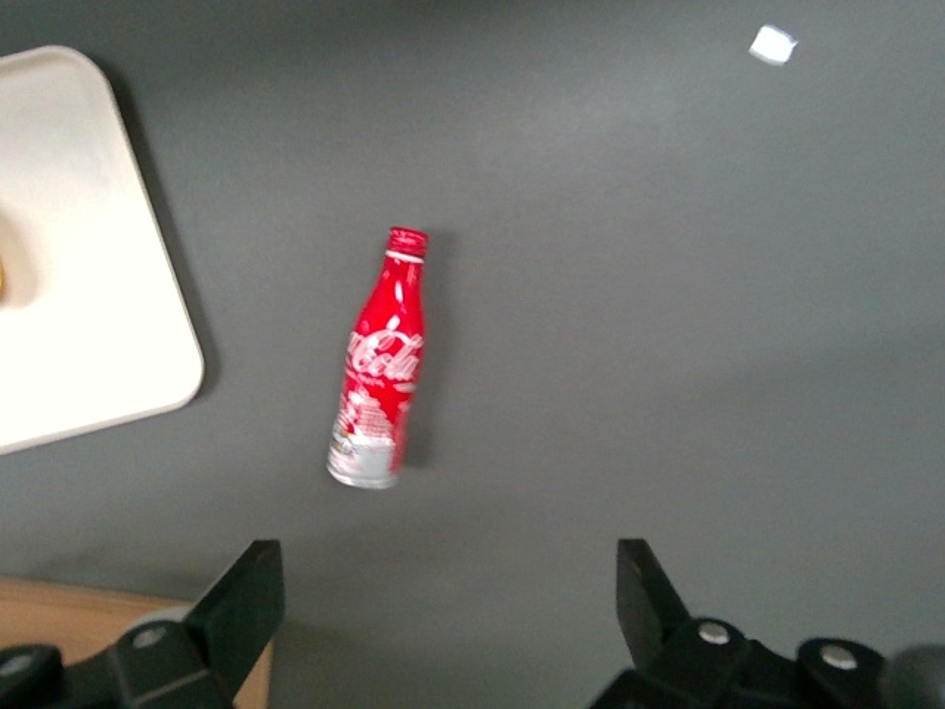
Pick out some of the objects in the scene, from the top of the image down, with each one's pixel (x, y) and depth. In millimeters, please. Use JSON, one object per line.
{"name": "small white paper piece", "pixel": [771, 45], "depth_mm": 408}
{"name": "white tray", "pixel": [96, 331], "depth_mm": 426}
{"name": "red coca-cola bottle", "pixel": [384, 347], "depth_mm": 388}

